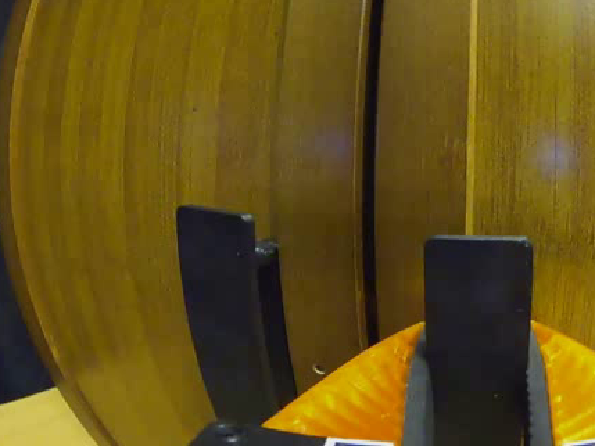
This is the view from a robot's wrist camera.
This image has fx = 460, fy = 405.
<question>How much distance separates the camera from the surface at [161, 189]?
1. 7.7 inches
2. 11.6 inches
3. 25.8 inches
4. 17.3 inches</question>
<answer>1.</answer>
<question>Tell which is farther away: the surface at [400, 195] or the surface at [580, 183].
1. the surface at [580, 183]
2. the surface at [400, 195]</question>
<answer>2.</answer>
<question>Give me the range from the camera to the surface at [193, 213].
1. 5.6 inches
2. 25.5 inches
3. 12.0 inches</question>
<answer>1.</answer>
